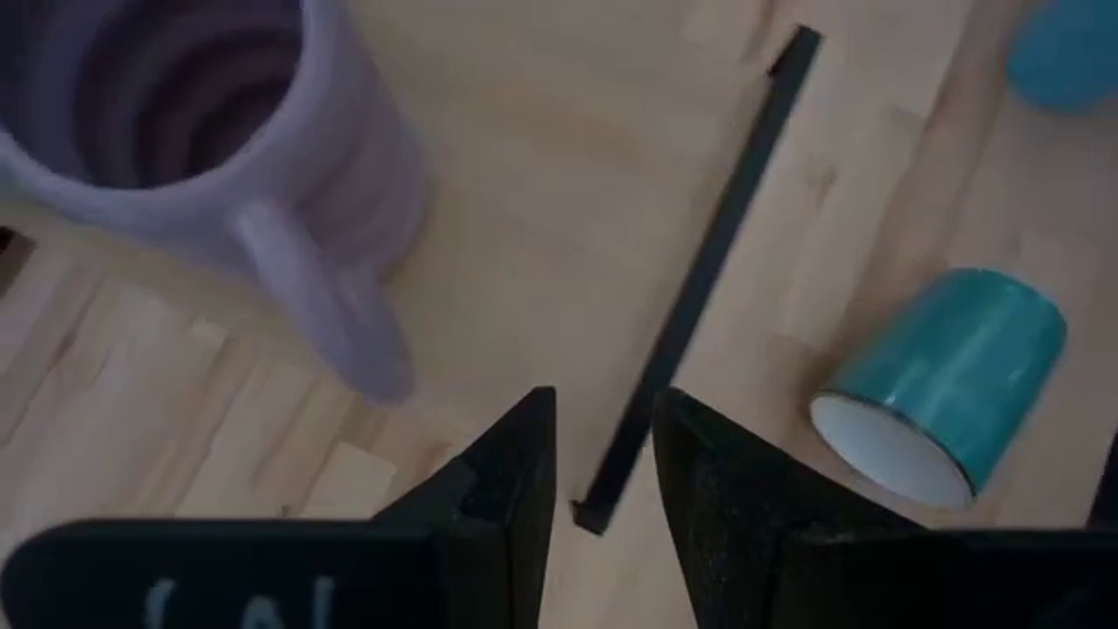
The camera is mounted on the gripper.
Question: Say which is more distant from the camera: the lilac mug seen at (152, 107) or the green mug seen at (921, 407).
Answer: My answer is the green mug.

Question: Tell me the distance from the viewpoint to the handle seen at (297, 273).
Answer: About 13.3 cm from the camera.

